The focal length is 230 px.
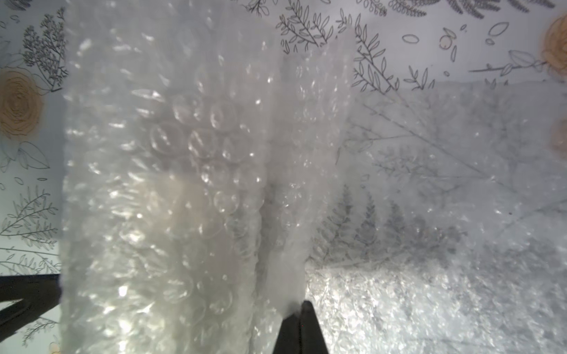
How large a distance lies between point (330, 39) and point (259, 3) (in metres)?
0.044

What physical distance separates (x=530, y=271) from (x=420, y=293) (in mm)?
54

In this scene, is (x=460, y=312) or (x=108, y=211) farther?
(x=460, y=312)

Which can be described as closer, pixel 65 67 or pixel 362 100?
pixel 362 100

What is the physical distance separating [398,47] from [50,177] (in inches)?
8.93

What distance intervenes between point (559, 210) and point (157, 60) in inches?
7.12

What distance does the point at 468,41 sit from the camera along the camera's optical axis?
0.111 metres

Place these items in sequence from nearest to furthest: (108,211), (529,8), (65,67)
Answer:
(108,211)
(529,8)
(65,67)

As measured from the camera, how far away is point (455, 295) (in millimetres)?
116

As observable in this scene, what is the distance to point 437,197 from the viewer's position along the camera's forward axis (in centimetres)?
11.6

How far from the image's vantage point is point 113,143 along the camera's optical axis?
6.6cm

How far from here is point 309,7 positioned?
12.5 cm

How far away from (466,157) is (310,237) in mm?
89

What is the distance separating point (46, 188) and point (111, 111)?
5.94 inches

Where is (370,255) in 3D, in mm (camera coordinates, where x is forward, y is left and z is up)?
(124, -48, -40)

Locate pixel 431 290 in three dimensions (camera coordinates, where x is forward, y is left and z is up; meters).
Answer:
(0.119, -0.079, -0.057)

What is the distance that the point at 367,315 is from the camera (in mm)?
126

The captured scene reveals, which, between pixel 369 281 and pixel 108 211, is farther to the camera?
pixel 369 281

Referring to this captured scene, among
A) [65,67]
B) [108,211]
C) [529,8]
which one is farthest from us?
[65,67]

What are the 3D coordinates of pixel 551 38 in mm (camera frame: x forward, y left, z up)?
(104, -127, 61)

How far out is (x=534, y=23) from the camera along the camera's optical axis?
0.344 ft

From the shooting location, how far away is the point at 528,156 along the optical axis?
0.107 meters

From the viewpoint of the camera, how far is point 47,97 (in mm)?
161
